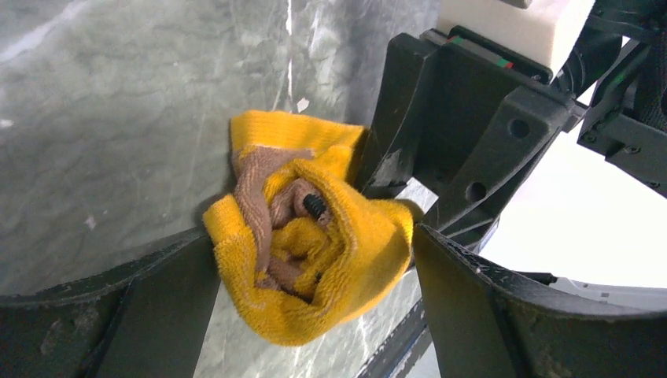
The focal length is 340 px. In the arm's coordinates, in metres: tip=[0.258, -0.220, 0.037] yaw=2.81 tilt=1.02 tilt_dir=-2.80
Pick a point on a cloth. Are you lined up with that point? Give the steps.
Cloth: at (313, 243)
Where the gripper would land if lowered straight down: (263, 211)
Error right in the picture ~ -0.014 m (measured parallel to the ground, though from here the point appears right of the landing spot)
Error up in the picture ~ 0.003 m
Picture right, in the arm's axes = (cos(yaw), sin(yaw)) = (cos(2.81), sin(2.81)) = (-0.946, 0.326)
Picture up, in the arm's axes = (-sin(yaw), cos(yaw)) = (-0.326, -0.946)
Move = error right * picture right + error up * picture up = -0.014 * (-0.946, 0.326) + 0.003 * (-0.326, -0.946) = (0.012, -0.007) m
New position = tip + move = (0.258, -0.220) + (0.012, -0.007) = (0.270, -0.227) m
Distance to move = sqrt(0.012**2 + (-0.007)**2) = 0.014 m
Lined up (within 0.02 m)? 0.014 < 0.02, so yes
